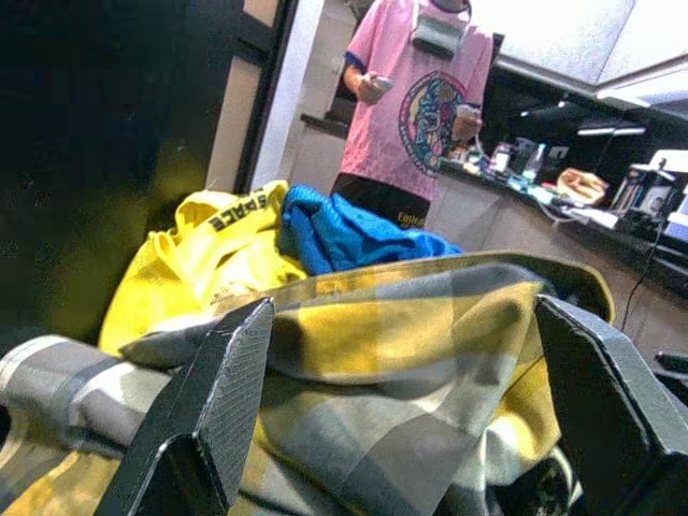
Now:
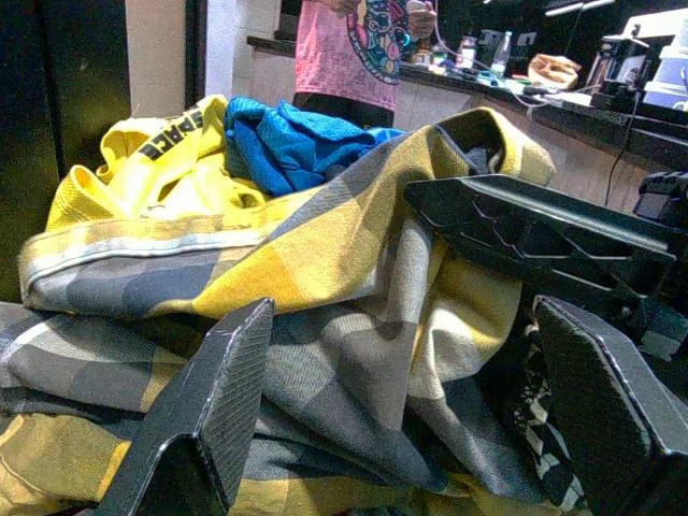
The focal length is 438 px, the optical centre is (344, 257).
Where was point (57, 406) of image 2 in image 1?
[113, 451]
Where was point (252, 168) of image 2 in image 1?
[301, 250]
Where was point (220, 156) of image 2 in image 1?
[272, 233]
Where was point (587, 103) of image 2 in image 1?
[612, 225]
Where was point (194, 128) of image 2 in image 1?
[257, 208]
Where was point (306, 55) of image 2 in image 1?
[357, 141]
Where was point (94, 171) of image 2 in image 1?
[167, 234]
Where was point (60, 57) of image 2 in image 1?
[166, 140]
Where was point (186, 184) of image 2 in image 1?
[241, 256]
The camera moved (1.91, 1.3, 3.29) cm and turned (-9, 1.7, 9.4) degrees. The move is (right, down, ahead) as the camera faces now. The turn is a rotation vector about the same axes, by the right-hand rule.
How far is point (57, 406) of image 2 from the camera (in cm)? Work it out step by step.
Match in image 1: (113, 451)
Lens distortion: small
With the camera's turn undone = (113, 451) rotated by (9, -1.7, -9.4) degrees = (139, 410)
Shift in x = 139 - 57 = 82 px
Pixels from centre = 139 - 344 = -205 px
Depth = (focal length * move right - pixels from centre * move ahead) / shift = (438 * 1.91 - (-205) * 3.29) / 82 = (836.58 - (-674.45)) / 82 = 1511.03 / 82 = 18.4 cm
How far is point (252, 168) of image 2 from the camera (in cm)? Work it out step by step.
Match in image 1: (301, 250)
Lens distortion: small
With the camera's turn undone = (301, 250) rotated by (9, -1.7, -9.4) degrees = (281, 189)
Shift in x = 281 - 252 = 29 px
Pixels from centre = 281 - 344 = -63 px
Depth = (focal length * move right - pixels from centre * move ahead) / shift = (438 * 1.91 - (-63) * 3.29) / 29 = (836.58 - (-207.27)) / 29 = 1043.85 / 29 = 36.0 cm
